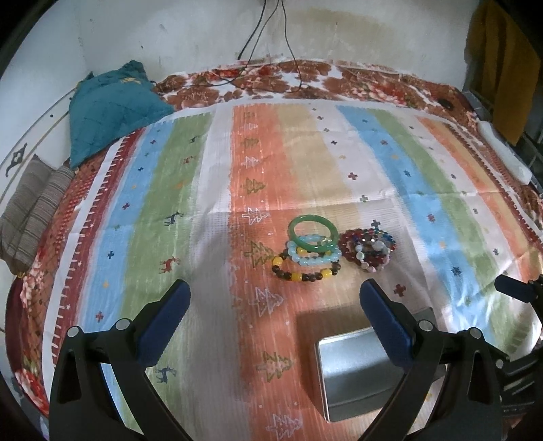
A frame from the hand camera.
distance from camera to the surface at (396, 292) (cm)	24.8
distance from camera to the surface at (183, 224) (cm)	31.5
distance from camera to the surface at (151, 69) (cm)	63.6
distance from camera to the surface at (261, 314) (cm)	23.4
